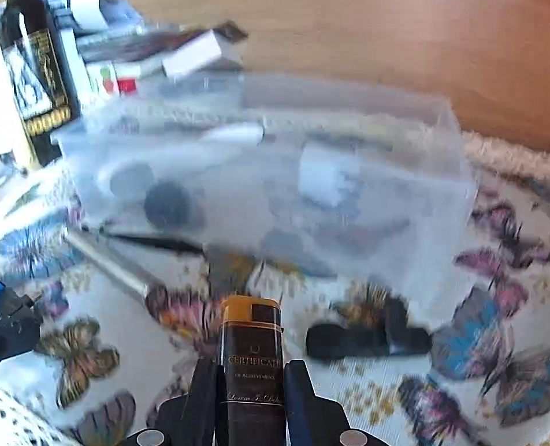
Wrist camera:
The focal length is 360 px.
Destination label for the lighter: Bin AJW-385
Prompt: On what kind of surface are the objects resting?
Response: A butterfly-patterned tablecloth

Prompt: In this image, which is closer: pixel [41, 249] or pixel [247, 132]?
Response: pixel [41, 249]

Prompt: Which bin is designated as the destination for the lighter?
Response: Bin AJW-385

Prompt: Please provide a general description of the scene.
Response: A gripper is positioned around a dark lighter with an orange top above a pale cloth printed with colourful butterflies. A translucent plastic container holding assorted items stands behind it, with a slender silver-coloured object and a black object lying nearby. Further items, including a dark bottle-like object with gold markings, are visible at the upper left.

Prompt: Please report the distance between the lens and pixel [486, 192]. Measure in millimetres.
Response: 278 mm

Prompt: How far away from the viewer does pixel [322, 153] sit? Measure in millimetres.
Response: 156 mm

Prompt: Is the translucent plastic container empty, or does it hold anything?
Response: The container holds several items, which are visible through its sides.

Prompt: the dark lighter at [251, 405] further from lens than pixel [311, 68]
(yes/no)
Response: no

